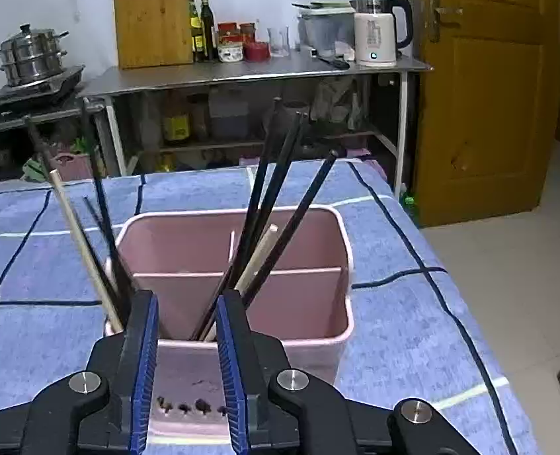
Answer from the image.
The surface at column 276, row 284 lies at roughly 255 millimetres from the camera.
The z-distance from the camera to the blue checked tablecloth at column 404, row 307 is 380 millimetres.
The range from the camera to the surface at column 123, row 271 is 240 millimetres.
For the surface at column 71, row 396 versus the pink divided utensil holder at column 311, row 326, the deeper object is the pink divided utensil holder at column 311, row 326.
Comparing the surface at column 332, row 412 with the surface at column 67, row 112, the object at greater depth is the surface at column 67, row 112.
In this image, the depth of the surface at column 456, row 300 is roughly 383 millimetres.
